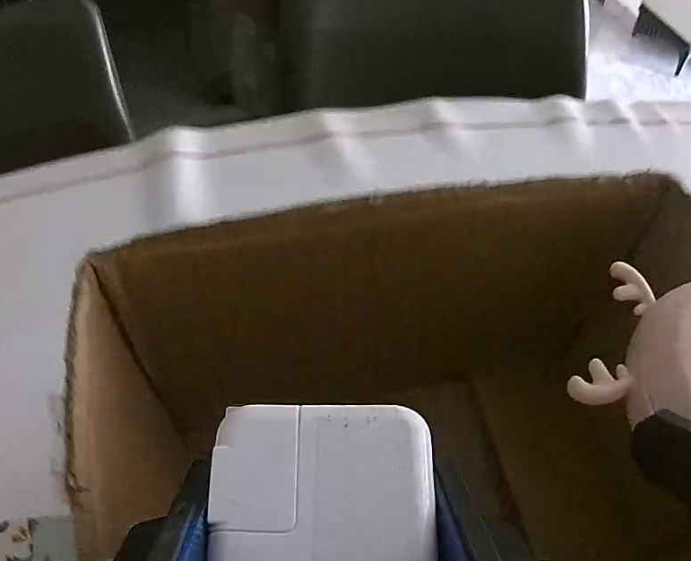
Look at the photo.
* **pixel <190, 152> camera range (cm):** 41.5
* **distance from pixel <2, 183> to pixel <483, 14> (cm):** 53.5
* **foreground pick, pixel <169, 542> vs pixel <40, 189>:** pixel <169, 542>
* **dist pixel <483, 339> to pixel <182, 241> (cm):** 15.7
* **pixel <483, 14> distance from viewpoint (cm):** 58.0
